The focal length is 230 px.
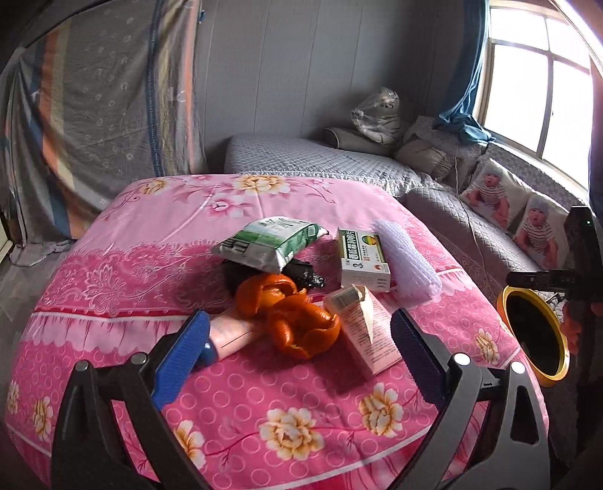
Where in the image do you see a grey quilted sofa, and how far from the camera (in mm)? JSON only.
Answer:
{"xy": [471, 219], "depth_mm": 927}

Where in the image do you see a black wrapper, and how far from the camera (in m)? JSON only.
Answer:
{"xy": [302, 273], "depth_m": 0.264}

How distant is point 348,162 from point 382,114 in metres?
0.747

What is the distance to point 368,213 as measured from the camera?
45.8cm

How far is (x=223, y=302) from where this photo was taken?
0.813 ft

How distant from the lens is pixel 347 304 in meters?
0.227

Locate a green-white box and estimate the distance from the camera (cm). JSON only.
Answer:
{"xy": [364, 258], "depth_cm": 30.5}

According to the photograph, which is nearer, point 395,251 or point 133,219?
point 395,251

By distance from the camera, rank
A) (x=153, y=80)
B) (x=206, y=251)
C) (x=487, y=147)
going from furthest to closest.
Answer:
(x=487, y=147), (x=153, y=80), (x=206, y=251)

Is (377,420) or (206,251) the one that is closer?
(377,420)

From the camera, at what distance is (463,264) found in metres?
0.851

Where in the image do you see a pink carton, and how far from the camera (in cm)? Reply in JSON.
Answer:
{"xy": [366, 332], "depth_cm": 20.4}

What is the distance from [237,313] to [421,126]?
85.85 inches

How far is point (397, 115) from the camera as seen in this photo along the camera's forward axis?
5.573 ft

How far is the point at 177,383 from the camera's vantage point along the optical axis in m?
0.071

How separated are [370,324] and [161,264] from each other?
269mm

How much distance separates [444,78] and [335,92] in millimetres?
1273

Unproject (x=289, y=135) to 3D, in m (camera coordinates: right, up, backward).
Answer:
(-0.098, 0.924, -1.805)

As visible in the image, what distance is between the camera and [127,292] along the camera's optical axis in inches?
8.78

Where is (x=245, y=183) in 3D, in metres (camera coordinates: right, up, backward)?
(-0.127, 0.142, -0.510)

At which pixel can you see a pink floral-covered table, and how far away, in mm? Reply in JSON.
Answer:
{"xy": [170, 264], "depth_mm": 276}

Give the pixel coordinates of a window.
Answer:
[539,87]

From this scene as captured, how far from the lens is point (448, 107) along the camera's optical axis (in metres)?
1.349
